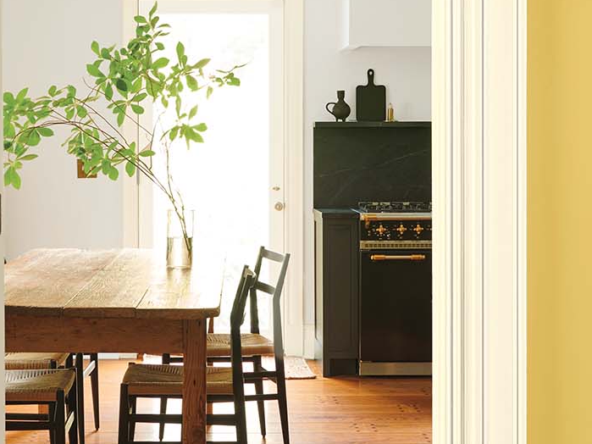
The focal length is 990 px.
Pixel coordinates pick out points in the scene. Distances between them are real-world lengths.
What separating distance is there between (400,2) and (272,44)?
78 cm

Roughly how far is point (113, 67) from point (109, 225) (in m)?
1.63

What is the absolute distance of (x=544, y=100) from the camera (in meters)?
1.76

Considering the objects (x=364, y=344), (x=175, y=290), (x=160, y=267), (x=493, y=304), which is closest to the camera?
(x=493, y=304)

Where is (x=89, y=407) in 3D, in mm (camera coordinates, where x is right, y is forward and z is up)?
(-956, 4497, -847)

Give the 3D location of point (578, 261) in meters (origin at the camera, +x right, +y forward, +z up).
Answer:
(0.48, 1.79, -0.06)

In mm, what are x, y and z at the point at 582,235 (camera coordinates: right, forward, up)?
(484, 1790, -19)

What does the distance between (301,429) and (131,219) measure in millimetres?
1831

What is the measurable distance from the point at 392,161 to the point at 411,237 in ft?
1.89

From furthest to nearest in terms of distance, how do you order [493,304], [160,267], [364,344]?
[364,344]
[160,267]
[493,304]

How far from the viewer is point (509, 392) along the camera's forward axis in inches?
69.9

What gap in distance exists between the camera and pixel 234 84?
4197 mm

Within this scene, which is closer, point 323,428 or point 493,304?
point 493,304

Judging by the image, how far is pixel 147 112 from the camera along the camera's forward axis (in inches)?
200

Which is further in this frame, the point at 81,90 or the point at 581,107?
the point at 81,90

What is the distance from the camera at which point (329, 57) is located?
5.58 meters

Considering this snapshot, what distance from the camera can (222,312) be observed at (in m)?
3.42

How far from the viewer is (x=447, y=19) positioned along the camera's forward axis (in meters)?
1.74

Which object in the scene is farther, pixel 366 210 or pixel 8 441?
pixel 366 210

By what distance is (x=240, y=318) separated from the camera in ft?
10.4

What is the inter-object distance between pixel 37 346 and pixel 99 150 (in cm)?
114

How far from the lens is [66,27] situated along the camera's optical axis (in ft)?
17.7

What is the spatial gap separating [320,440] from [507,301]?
2.45 m
